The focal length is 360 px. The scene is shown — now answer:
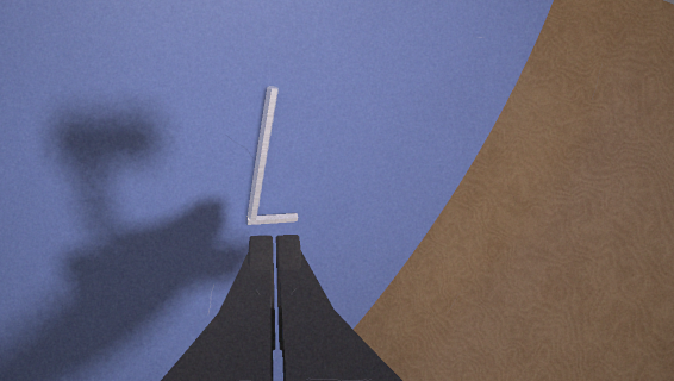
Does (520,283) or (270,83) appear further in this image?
(520,283)

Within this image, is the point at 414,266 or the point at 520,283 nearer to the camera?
the point at 520,283

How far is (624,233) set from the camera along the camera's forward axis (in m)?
0.24

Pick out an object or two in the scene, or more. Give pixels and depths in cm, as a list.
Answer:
- hex key (261, 166): 18.5 cm

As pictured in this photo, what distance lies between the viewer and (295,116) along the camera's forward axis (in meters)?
0.18

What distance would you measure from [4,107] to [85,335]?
0.18 m

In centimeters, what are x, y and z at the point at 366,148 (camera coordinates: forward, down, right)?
(21.7, -2.5, 1.8)

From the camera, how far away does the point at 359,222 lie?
25.3cm

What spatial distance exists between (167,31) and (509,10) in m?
0.21

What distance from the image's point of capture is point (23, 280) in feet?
0.53

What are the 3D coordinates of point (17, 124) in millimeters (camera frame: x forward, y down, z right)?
(116, -29, -147)

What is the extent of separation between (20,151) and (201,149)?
95 millimetres

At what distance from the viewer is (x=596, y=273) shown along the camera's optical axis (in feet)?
0.83

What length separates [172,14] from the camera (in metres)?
0.13

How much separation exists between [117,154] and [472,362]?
37.0cm

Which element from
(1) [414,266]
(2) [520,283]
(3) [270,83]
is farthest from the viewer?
(1) [414,266]

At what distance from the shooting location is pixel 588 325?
0.25 m

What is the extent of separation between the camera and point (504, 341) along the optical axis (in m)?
0.31
